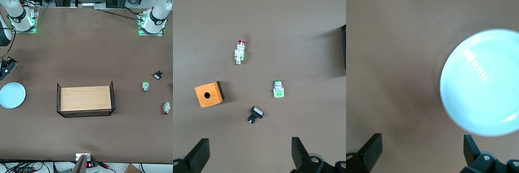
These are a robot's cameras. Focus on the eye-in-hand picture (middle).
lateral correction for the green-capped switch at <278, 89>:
right
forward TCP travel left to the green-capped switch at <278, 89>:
35.8 cm
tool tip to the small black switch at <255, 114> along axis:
35.4 cm
